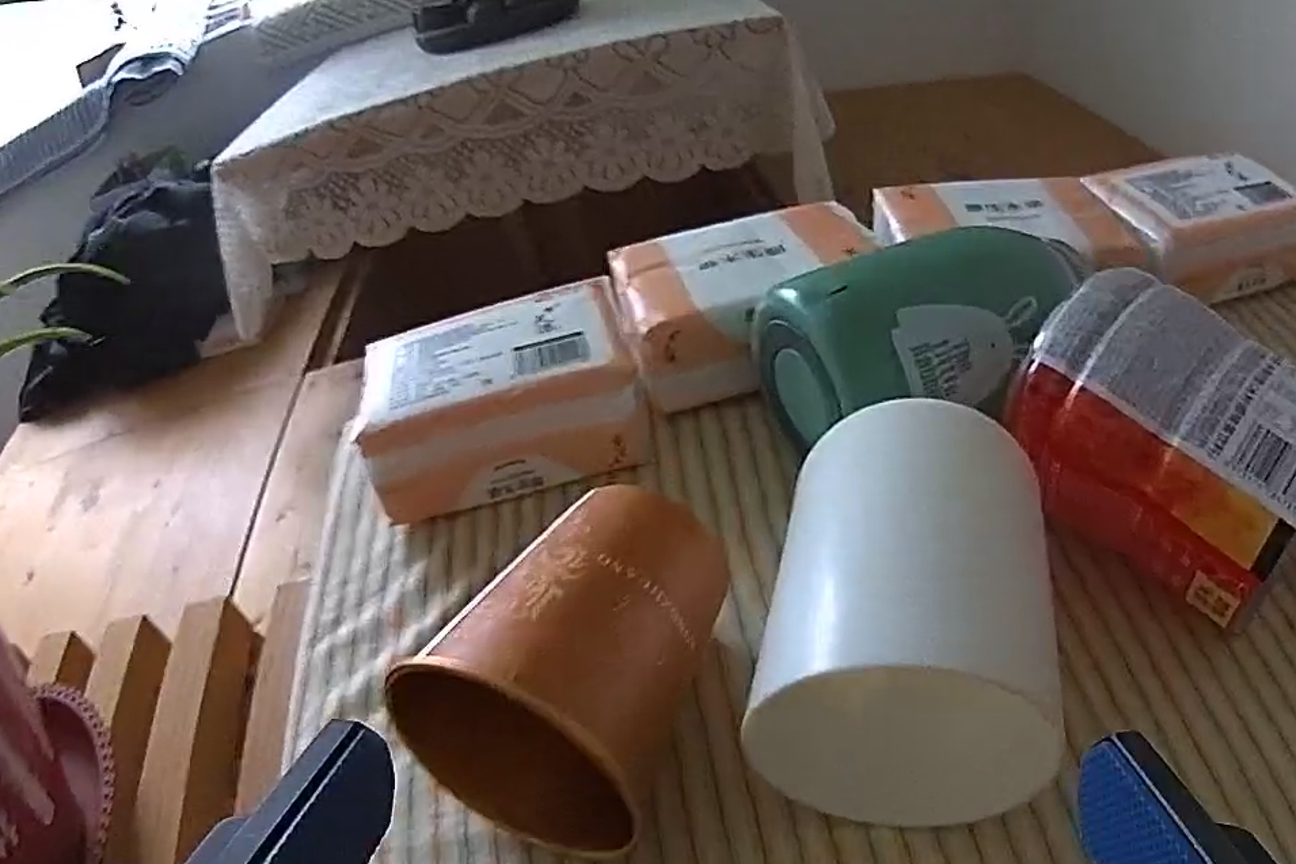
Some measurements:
A horizontal scan of the image sees the green canister before the plain brown cup at [570, 657]. At which edge, right or left, does the scan finish? Format: JSON -> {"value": "left"}
If a laser pointer held at the plain brown cup at [570, 657] put its dot on the green canister, in which direction across the image was it shining, left or right? Format: JSON -> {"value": "right"}
